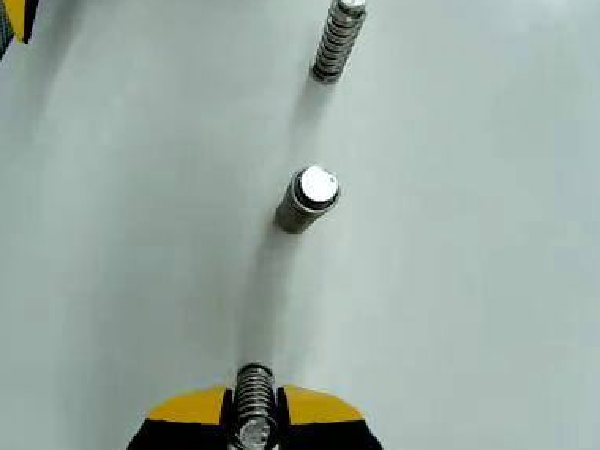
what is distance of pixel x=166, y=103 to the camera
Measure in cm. 15 cm
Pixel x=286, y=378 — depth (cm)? 14 cm
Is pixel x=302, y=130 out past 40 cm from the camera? Nope
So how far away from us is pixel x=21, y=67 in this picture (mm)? 143 mm
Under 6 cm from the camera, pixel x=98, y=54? Nope
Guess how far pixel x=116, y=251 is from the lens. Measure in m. 0.14 m
